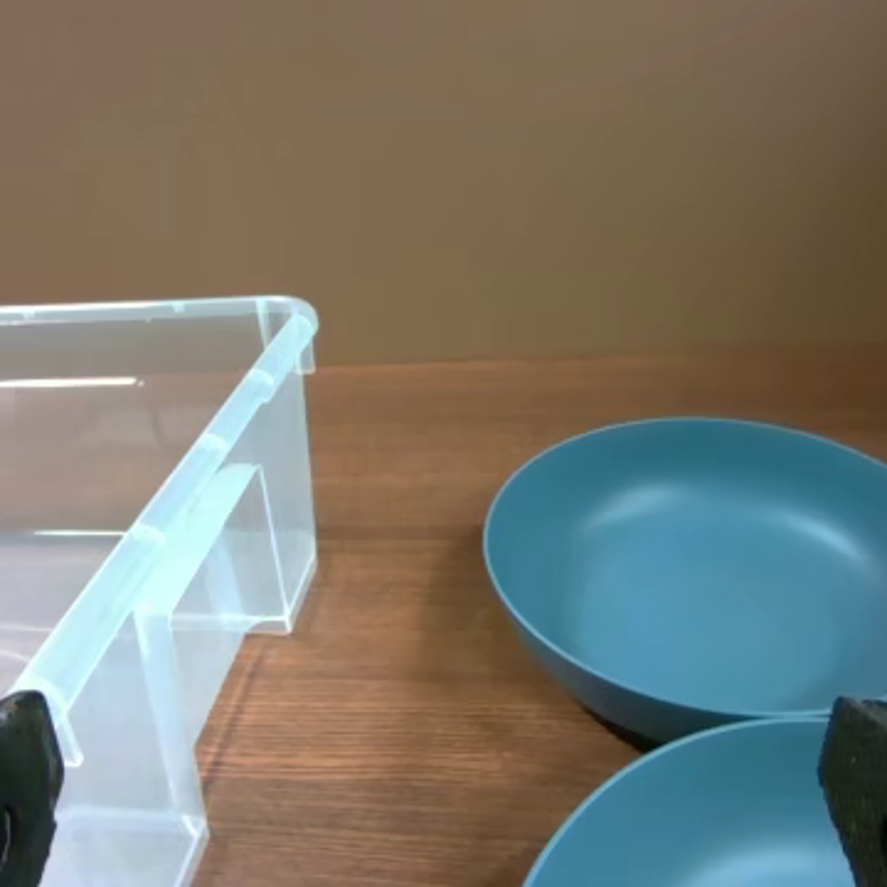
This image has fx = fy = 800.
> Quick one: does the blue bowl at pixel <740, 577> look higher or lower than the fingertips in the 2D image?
In the 2D image, the blue bowl at pixel <740, 577> appears higher than the fingertips.
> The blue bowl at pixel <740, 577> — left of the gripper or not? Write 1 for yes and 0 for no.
0
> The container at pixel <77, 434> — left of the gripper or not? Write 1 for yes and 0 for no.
1
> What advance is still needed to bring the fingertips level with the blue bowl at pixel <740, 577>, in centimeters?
24.9 cm from the fingertips.
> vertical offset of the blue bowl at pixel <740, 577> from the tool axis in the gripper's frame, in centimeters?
Go 14.7 cm down.
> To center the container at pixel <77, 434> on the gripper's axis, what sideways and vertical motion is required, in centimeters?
It's 20.2 cm left and 9.9 cm down in the gripper's frame.
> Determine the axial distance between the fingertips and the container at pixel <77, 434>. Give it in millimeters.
About 306 mm, forward only.
